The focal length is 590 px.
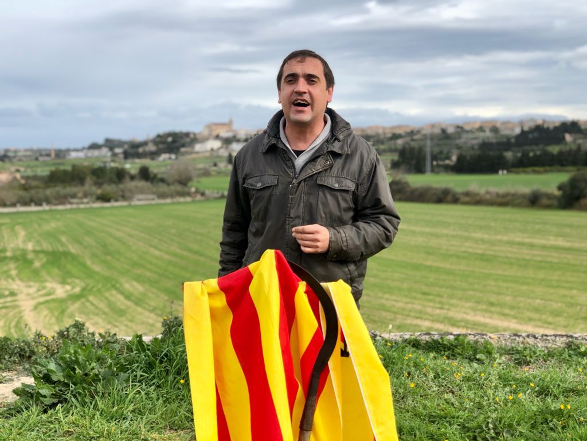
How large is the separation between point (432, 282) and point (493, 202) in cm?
2406

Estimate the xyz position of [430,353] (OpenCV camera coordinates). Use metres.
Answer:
(1.10, 1.07, 4.80)

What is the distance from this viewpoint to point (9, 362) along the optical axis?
15.5 ft

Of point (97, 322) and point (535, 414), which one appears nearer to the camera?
point (535, 414)

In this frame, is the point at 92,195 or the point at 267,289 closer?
the point at 267,289

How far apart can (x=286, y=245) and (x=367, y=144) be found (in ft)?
2.35

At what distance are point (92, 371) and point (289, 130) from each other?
188cm

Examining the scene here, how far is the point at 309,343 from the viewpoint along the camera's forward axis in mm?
2580

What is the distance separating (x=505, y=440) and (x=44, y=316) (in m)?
18.8

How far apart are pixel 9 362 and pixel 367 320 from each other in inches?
488

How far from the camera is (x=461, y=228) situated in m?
36.7

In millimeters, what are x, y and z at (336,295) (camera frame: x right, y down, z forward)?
(183, 320, 2543)

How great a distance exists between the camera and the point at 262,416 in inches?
96.7

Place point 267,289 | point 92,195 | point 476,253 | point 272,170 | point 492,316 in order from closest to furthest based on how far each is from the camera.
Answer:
1. point 267,289
2. point 272,170
3. point 492,316
4. point 476,253
5. point 92,195

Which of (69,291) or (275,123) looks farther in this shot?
(69,291)

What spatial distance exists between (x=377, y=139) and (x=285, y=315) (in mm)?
69961

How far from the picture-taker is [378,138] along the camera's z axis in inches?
2891

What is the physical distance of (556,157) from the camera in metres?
54.4

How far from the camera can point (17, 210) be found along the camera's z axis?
58281mm

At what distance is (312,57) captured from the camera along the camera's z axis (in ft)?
9.78

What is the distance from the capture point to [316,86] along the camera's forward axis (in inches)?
116

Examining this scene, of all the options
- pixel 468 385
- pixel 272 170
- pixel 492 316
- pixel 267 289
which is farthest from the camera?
pixel 492 316

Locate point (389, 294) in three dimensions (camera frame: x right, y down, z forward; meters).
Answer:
(3.34, 2.56, 20.70)
